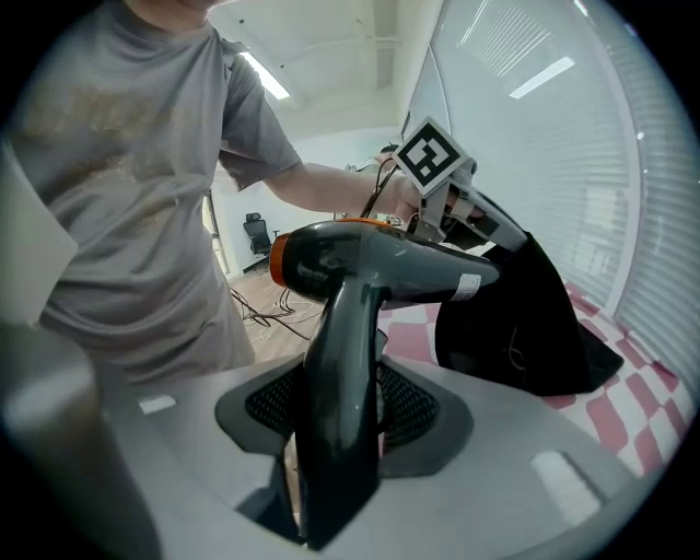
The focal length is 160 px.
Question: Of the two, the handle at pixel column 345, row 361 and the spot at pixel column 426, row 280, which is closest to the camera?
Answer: handle at pixel column 345, row 361

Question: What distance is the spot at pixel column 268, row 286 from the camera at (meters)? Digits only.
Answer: 2.442

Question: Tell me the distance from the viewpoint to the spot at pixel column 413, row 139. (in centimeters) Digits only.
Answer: 14.2

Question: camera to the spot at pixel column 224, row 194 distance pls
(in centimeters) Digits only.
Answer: 270.8

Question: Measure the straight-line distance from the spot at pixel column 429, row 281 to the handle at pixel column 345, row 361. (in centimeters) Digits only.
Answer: 8.1

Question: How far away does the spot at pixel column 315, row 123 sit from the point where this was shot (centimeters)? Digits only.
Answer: 260.9

